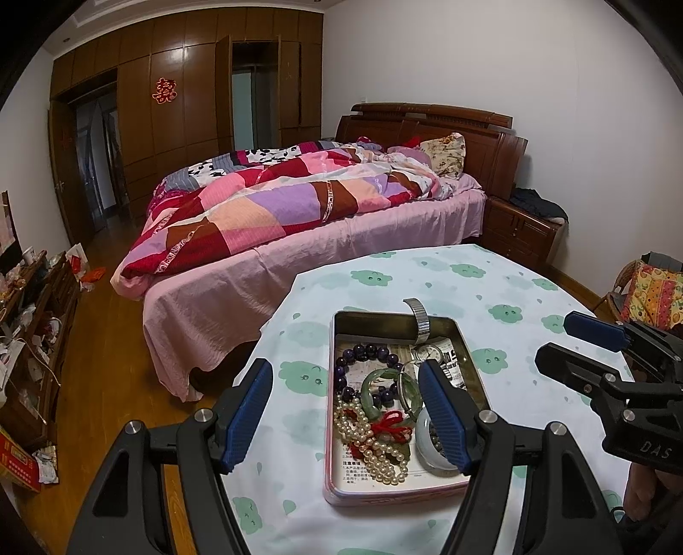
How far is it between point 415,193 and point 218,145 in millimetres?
2550

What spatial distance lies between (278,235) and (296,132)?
282.8 centimetres

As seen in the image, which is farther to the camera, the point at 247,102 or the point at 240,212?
the point at 247,102

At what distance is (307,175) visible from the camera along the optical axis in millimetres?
1136

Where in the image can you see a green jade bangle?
(384, 378)

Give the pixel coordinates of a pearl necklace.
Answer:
[376,448]

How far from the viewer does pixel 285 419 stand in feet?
0.75

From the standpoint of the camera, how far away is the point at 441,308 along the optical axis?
37.7 cm

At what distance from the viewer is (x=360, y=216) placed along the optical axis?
3.450 feet

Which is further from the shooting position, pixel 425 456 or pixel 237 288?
pixel 237 288

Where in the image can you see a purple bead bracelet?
(367,351)

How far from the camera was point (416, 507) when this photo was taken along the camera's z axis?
0.517 feet

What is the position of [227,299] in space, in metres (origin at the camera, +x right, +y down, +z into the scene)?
(-0.366, 0.015, 0.771)

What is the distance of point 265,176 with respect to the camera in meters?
1.04

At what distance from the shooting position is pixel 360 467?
0.622 feet

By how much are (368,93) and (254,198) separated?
241.1 centimetres

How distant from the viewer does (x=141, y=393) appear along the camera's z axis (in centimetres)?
82.3

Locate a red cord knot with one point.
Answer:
[391,425]

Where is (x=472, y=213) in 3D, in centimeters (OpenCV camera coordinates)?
(79.0, -49.8, 143.1)

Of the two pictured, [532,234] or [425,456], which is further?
[532,234]

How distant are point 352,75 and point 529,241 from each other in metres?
2.67

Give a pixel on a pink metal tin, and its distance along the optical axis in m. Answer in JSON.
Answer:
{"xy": [331, 410], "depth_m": 0.190}

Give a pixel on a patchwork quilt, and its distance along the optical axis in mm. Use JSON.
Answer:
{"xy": [299, 205], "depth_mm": 904}
